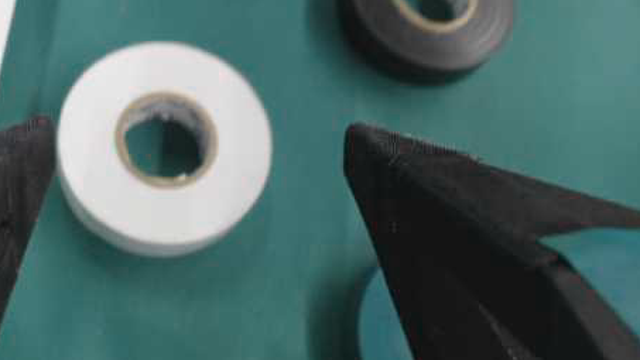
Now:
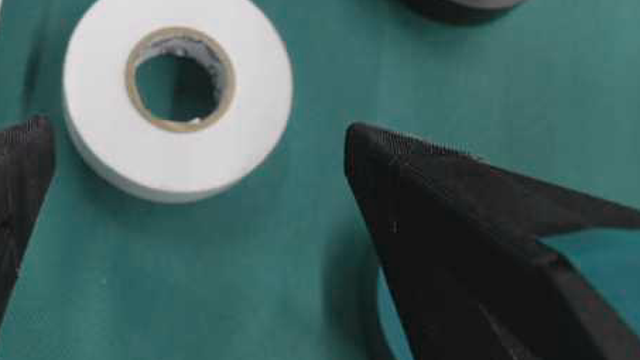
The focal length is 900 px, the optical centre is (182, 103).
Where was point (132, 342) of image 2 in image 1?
out of view
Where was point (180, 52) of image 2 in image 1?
[166, 117]
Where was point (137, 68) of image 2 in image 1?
[127, 131]
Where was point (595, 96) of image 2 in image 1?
[557, 149]
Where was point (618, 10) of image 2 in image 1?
[573, 69]
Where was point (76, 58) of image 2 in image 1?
[69, 123]
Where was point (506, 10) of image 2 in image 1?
[466, 71]
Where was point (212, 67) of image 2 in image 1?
[196, 129]
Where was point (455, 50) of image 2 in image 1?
[423, 109]
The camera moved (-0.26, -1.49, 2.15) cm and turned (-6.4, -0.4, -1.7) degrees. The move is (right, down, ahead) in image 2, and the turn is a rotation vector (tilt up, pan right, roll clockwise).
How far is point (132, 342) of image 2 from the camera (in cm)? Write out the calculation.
Same point in image 1: out of view, so can't triangulate
Depth by eye ~ 28.2 cm
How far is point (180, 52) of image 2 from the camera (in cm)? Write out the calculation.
Same point in image 1: (166, 117)
Lens distortion: small
With the camera's turn undone = (166, 117) rotated by (6.4, 0.4, 1.7) degrees = (173, 16)
Shift in y = 16 - 52 = -36 px
Pixels from centre = 16 - 103 = -87 px
Depth = (focal length * move down - pixels from centre * move ahead) / shift = (900 * (-1.49) - (-87) * 2.15) / (-36) = (-1341 - (-187.05)) / (-36) = -1153.95 / (-36) = 32.1 cm
